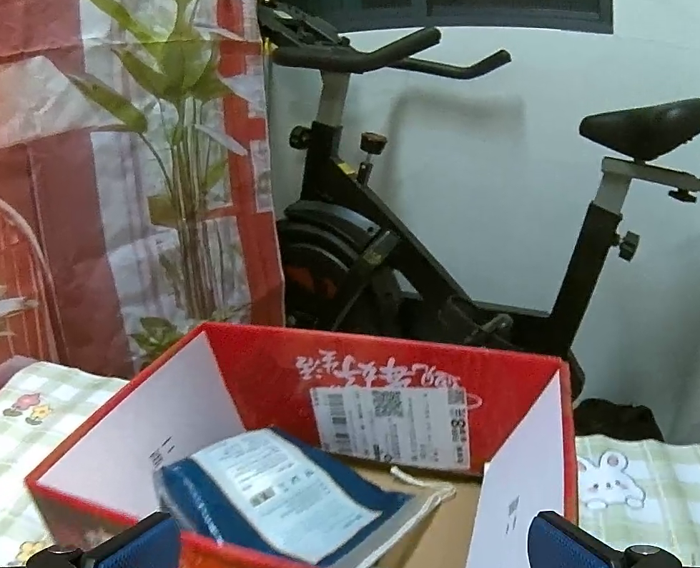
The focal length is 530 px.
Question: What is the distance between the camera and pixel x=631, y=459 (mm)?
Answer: 451

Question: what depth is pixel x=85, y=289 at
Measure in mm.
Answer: 759

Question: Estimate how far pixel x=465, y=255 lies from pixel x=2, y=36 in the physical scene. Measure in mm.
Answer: 1117

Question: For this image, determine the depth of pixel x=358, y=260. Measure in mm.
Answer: 1133

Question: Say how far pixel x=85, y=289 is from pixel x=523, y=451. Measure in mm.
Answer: 684

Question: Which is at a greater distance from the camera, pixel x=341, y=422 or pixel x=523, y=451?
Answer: pixel x=341, y=422

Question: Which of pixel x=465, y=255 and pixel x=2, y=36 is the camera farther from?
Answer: pixel x=465, y=255

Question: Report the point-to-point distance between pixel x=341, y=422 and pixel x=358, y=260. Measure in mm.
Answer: 709

